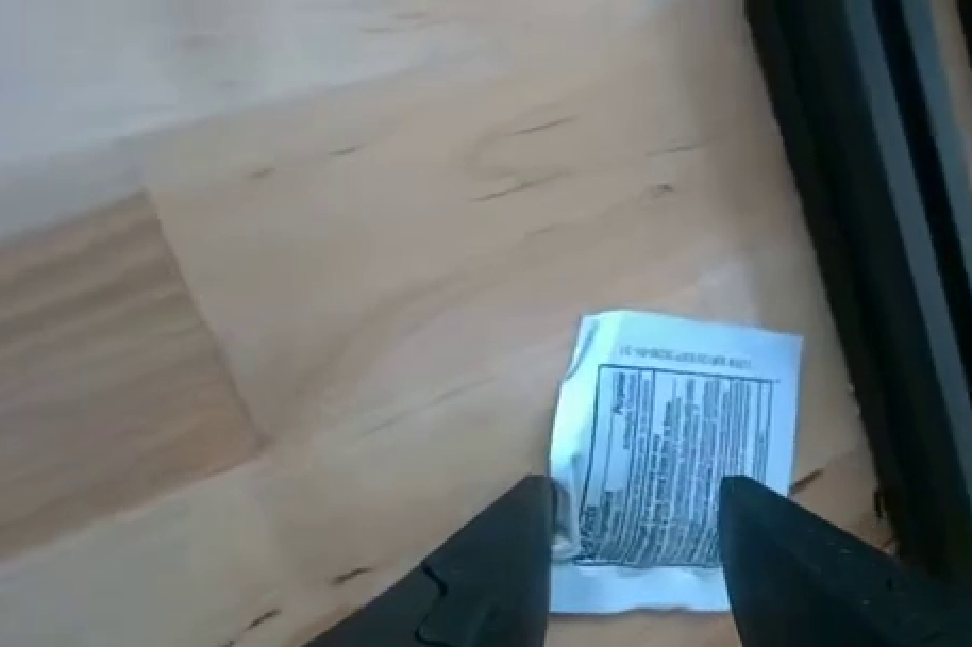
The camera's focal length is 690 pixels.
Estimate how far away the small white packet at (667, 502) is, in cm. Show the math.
Real span ≈ 5.2 cm
Opposite edges: (659, 609), (682, 318)
Span in pixels = √((682 - 659)² + (609 - 318)²) = 292 px
Distance = focal length · real span / span in pixels = 690 · 5.2 / 292 = 12.3 cm
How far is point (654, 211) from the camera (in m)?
0.123
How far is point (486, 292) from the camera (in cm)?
11.1
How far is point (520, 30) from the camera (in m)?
0.112
